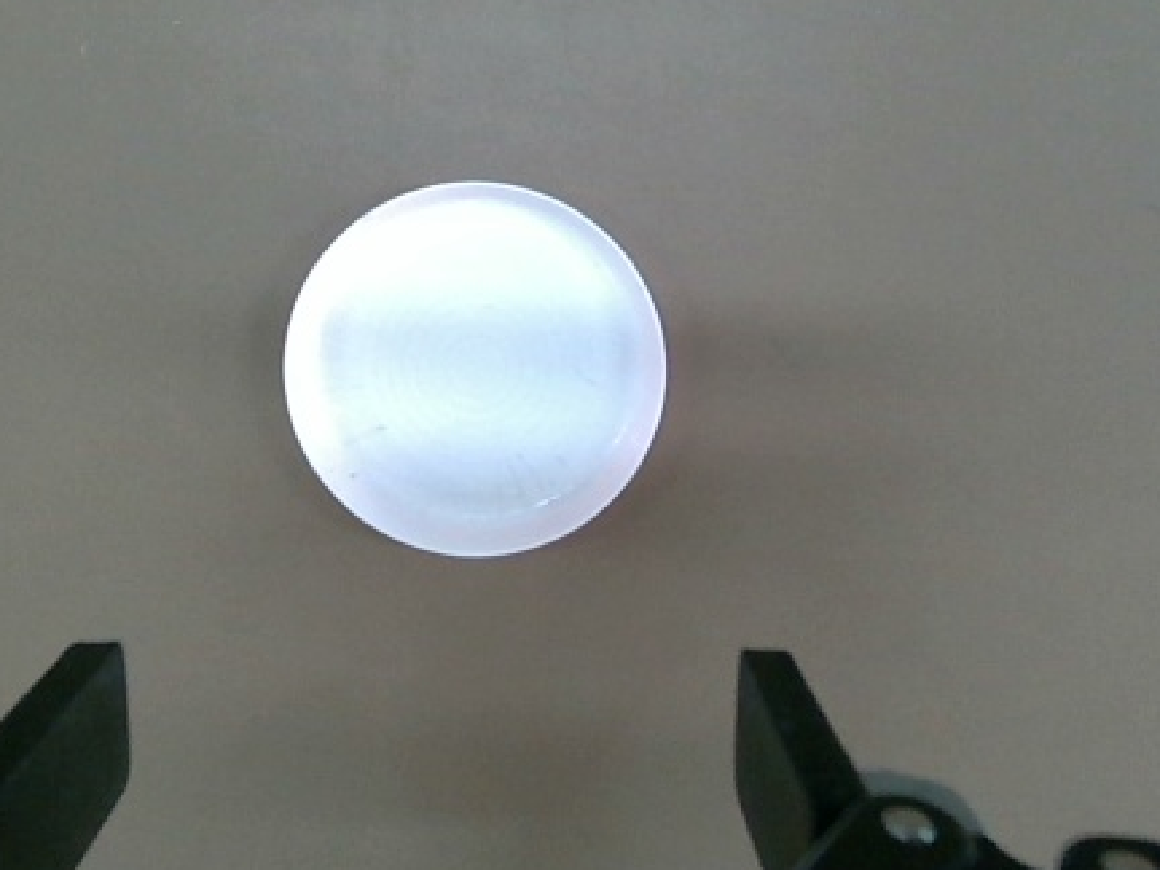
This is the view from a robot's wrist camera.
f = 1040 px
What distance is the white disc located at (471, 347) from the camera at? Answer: 51.6 cm
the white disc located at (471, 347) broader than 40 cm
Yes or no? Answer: No
